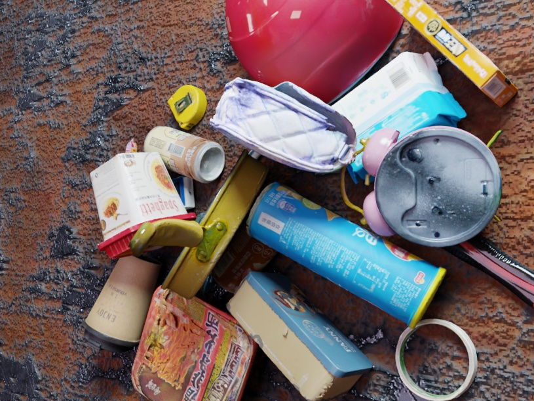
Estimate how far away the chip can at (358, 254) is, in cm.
65.3
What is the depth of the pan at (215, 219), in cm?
65.7
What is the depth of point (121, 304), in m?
0.846
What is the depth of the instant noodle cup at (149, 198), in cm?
83.2
